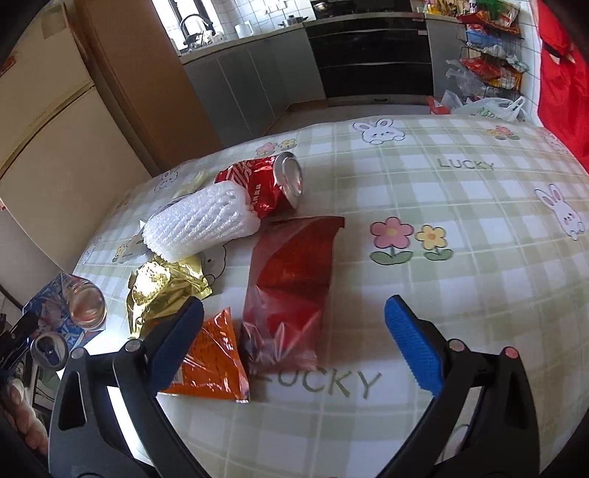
Seen from the camera, pixel (188, 72) lies at a depth of 77.7 cm.
The range from the camera to pixel (131, 97) is 50.5 cm.
Pixel (373, 139) appears at a camera distance of 31.7 cm.
Pixel (127, 199) lies at roughly 50.6 cm from the camera.
As for pixel (342, 285) and pixel (204, 61), the farther away is pixel (204, 61).
